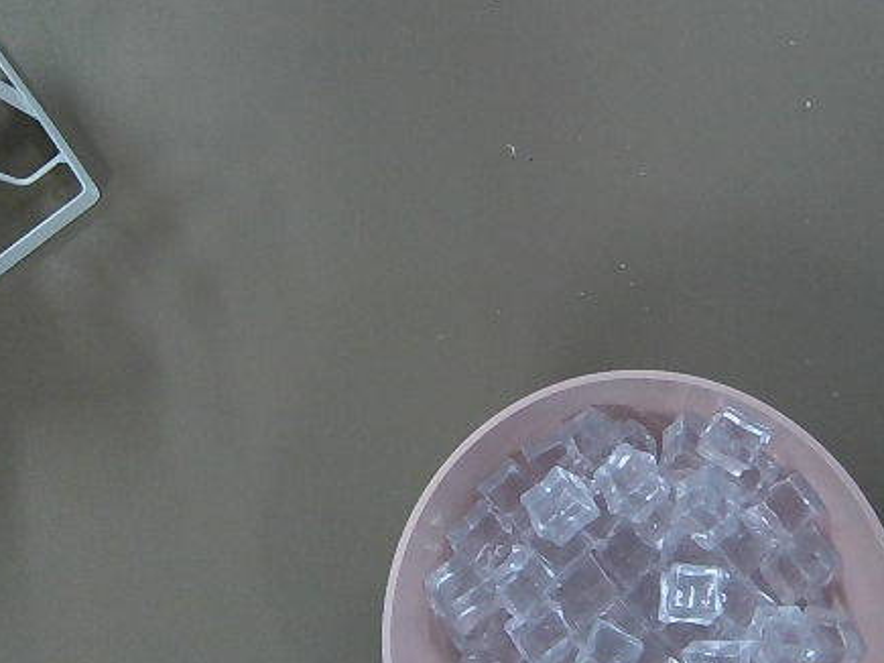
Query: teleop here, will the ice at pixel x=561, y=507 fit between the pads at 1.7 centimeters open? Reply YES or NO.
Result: NO
